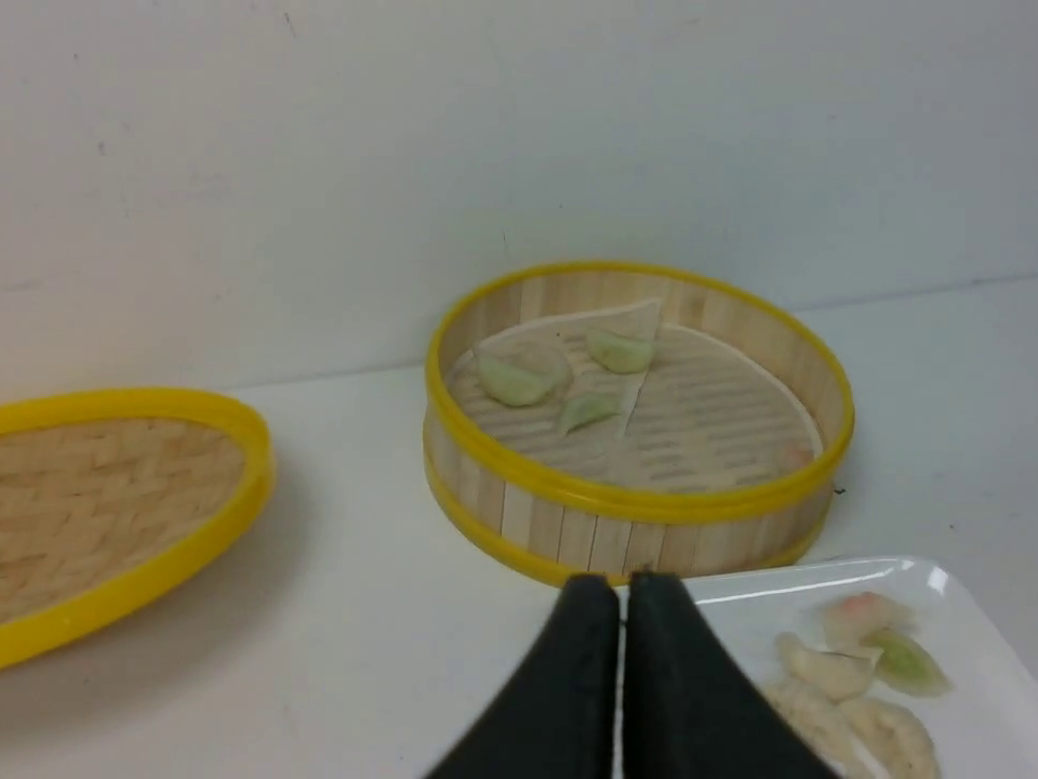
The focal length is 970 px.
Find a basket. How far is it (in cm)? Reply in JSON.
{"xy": [556, 523], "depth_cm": 49.9}
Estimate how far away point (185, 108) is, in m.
0.51
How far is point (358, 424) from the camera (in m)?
0.62
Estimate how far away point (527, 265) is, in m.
0.67
